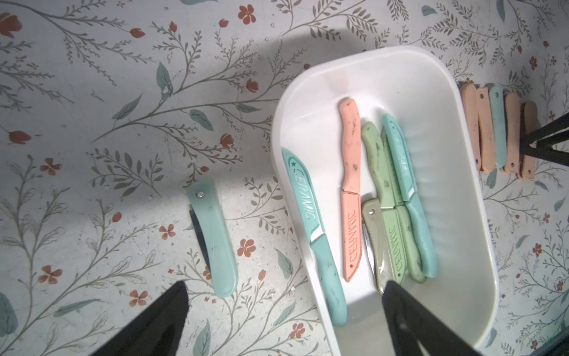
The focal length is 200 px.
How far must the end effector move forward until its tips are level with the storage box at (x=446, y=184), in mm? 105
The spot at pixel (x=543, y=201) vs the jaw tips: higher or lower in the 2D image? higher
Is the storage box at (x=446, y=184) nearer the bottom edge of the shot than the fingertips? no
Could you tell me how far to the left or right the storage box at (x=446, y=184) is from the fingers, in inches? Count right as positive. +6.1
